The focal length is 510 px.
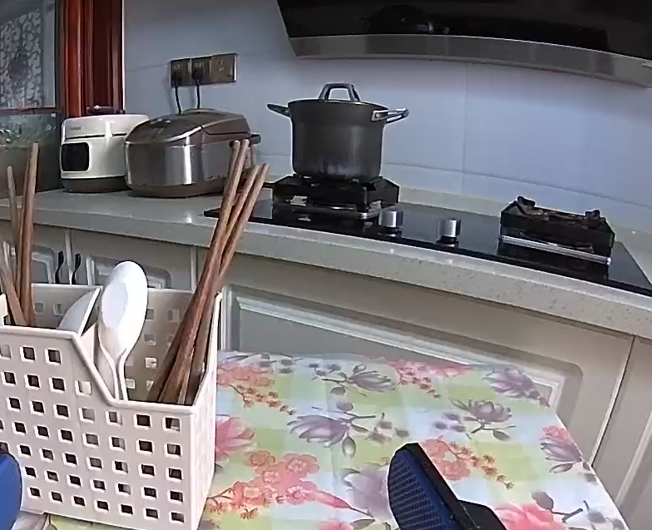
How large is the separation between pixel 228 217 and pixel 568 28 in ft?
3.23

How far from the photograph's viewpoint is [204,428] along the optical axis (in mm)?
297

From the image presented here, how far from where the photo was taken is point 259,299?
2.889 ft

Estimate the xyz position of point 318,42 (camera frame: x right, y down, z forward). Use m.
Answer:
(0.003, -0.563, 1.226)

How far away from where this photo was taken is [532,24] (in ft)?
3.19

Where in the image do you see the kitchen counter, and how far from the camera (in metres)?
(369, 261), 0.752 metres

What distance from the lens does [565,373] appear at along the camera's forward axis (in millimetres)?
672

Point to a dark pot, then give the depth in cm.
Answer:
(340, 136), 99.4 cm

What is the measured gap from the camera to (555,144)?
1.13 m

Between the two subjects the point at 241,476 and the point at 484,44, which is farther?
the point at 484,44

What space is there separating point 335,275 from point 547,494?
19.44 inches

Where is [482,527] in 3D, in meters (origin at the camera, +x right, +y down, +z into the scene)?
(0.032, 0.047, 0.085)

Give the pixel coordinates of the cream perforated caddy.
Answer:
(86, 426)

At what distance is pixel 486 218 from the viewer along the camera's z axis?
111.6 centimetres

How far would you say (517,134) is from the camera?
3.832ft

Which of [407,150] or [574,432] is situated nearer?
[574,432]

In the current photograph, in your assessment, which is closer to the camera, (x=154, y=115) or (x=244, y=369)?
(x=244, y=369)

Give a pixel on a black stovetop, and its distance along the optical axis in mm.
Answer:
(452,239), 815 mm

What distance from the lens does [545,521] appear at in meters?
0.34

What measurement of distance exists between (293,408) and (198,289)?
213 millimetres

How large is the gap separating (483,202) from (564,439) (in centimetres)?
84.0
